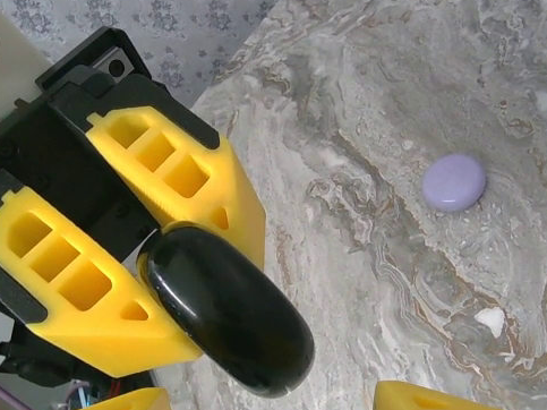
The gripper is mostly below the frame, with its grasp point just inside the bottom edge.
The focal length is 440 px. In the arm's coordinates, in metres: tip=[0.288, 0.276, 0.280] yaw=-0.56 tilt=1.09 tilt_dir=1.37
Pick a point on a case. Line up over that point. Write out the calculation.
Case: pixel (232, 310)
Where the gripper would land: (277, 406)
Gap right in the image ≈ -0.002 m
Gap up in the image ≈ 0.018 m
Image right, in the arm's axes = (cos(yaw), sin(yaw)) = (cos(-0.56), sin(-0.56)) = (0.847, -0.531)
Image up, in the arm's axes = (-sin(yaw), cos(yaw)) = (0.531, 0.847)
Move = gap right × image right + gap up × image up = -0.002 × (0.847, -0.531) + 0.018 × (0.531, 0.847) = (0.008, 0.016) m
New position = tip + move = (0.288, 0.276) + (0.008, 0.016) = (0.296, 0.292) m
Length of the move = √(0.008² + 0.016²) = 0.018 m
Lined up already (within 0.02 m)? 0.018 < 0.02, so yes
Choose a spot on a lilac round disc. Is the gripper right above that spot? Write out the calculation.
Lilac round disc: pixel (454, 181)
Where the gripper would land: (277, 406)
Gap right in the image ≈ 0.020 m
Gap up in the image ≈ 0.201 m
Image right, in the arm's axes = (cos(yaw), sin(yaw)) = (cos(-0.56), sin(-0.56)) = (0.847, -0.531)
Image up, in the arm's axes = (-sin(yaw), cos(yaw)) = (0.531, 0.847)
Move = gap right × image right + gap up × image up = 0.020 × (0.847, -0.531) + 0.201 × (0.531, 0.847) = (0.124, 0.160) m
New position = tip + move = (0.288, 0.276) + (0.124, 0.160) = (0.412, 0.436) m
Length of the move = √(0.124² + 0.160²) = 0.202 m
Lined up (within 0.02 m)? 0.202 ≥ 0.02, so no
